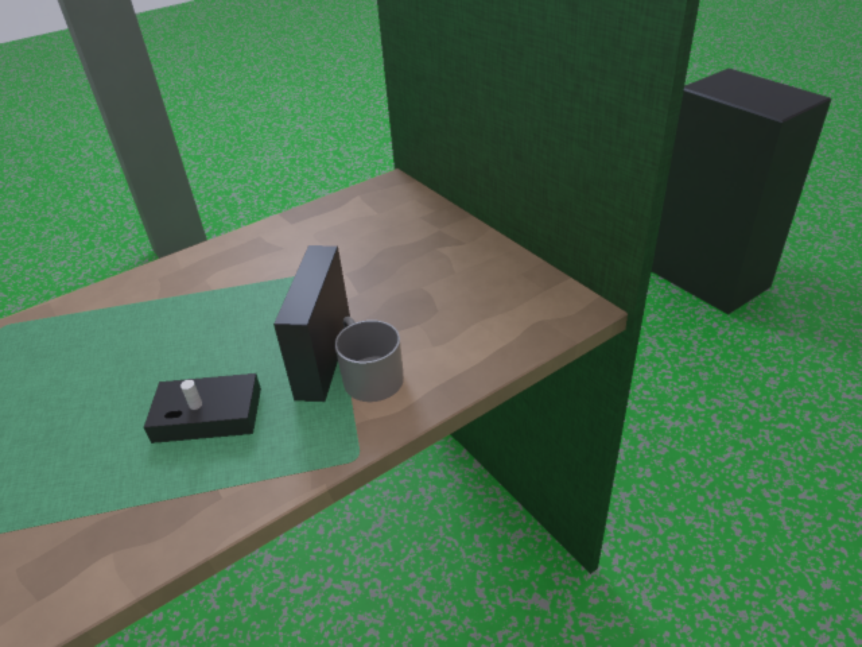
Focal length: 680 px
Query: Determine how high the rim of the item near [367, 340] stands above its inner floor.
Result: About 57 mm
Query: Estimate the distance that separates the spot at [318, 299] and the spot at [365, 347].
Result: About 102 mm
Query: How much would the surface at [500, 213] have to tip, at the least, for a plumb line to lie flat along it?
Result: About 0 degrees
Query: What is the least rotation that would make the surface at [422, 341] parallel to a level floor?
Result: About 0 degrees
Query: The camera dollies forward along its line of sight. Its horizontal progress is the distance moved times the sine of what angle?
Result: About 50 degrees
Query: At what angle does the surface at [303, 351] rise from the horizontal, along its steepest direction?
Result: About 90 degrees
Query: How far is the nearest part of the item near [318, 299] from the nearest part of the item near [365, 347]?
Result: About 6 mm
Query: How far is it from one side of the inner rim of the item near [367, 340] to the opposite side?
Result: About 71 mm
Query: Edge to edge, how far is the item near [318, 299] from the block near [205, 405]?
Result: About 42 mm
